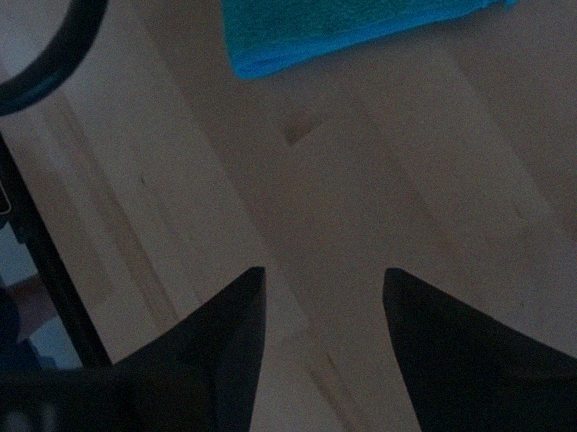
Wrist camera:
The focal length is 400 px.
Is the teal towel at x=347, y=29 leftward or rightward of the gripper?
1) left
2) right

2

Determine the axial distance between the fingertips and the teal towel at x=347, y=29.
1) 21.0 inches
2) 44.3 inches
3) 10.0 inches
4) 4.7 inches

4

